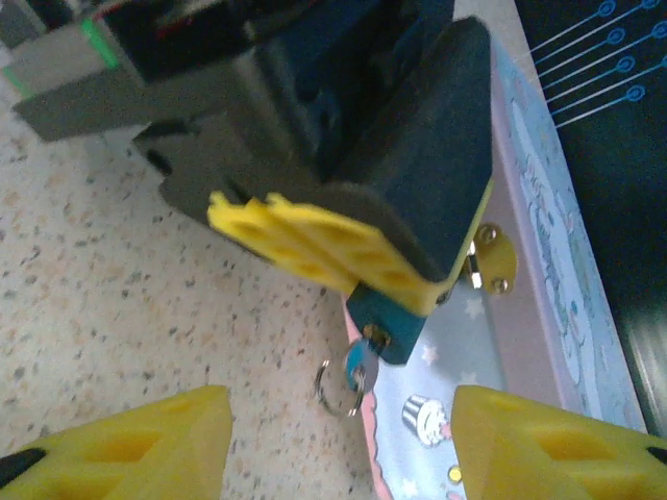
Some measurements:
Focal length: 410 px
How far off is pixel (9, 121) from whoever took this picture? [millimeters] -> 115
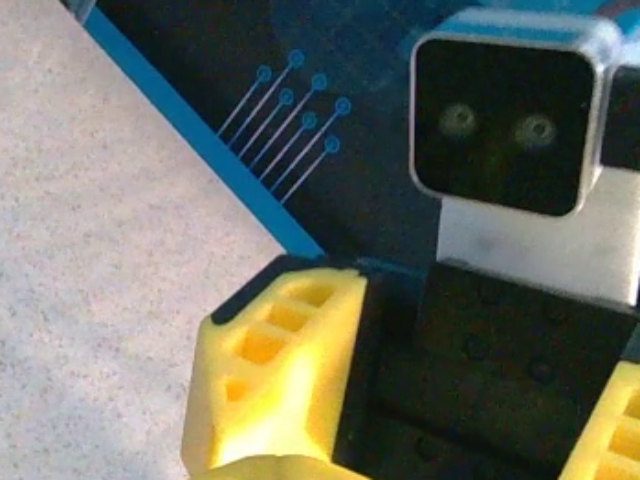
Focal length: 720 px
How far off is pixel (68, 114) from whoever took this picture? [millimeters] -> 671
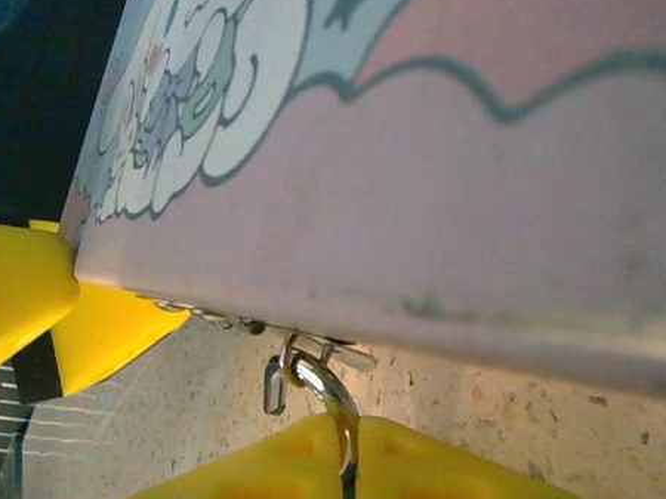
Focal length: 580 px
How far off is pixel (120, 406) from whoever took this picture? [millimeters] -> 328
